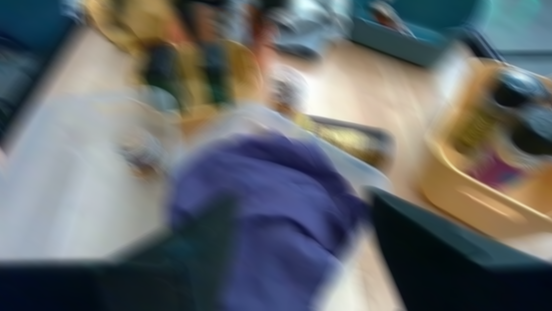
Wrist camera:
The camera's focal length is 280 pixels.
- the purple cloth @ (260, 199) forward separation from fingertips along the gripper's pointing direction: 110 mm
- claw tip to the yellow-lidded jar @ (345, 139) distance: 225 mm
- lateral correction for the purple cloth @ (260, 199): left
